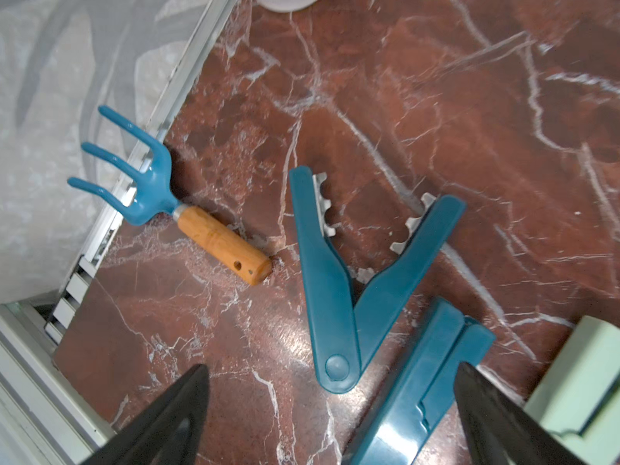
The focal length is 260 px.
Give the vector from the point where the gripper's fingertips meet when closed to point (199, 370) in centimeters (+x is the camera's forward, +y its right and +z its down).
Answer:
(0.0, -4.6, -0.4)

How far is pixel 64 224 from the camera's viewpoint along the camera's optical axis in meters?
0.302

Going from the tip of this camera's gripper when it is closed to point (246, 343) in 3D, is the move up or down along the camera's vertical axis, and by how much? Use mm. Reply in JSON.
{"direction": "down", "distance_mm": 34}

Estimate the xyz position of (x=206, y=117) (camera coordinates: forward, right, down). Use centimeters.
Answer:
(23.4, -8.9, -9.4)

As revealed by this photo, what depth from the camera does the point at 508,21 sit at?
0.169 meters

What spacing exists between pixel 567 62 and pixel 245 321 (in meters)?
0.286

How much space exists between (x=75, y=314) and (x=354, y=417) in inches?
10.63

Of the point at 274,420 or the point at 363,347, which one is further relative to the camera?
the point at 274,420

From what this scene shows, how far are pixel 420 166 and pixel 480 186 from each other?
0.042 metres

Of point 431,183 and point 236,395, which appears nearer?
point 431,183

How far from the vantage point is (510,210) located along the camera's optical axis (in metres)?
0.164

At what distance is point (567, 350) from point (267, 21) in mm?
310

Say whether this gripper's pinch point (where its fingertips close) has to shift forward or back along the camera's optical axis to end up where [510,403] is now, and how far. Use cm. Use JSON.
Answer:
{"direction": "back", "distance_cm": 2.6}

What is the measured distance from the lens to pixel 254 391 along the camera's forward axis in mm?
211

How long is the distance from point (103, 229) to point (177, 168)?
0.340ft

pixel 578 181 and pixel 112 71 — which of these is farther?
pixel 112 71

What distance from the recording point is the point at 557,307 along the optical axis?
6.10 inches

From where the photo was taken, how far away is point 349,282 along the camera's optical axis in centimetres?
16.9

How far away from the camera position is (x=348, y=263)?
0.194m

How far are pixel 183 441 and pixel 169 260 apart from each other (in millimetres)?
177

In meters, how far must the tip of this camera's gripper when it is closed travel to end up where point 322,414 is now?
0.126

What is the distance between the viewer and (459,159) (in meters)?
0.174

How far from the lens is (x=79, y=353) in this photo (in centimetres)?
26.2

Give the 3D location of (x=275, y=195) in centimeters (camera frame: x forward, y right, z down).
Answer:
(21.3, -2.7, -2.8)

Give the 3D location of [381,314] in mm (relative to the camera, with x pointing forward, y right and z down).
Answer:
(164, 46, 49)
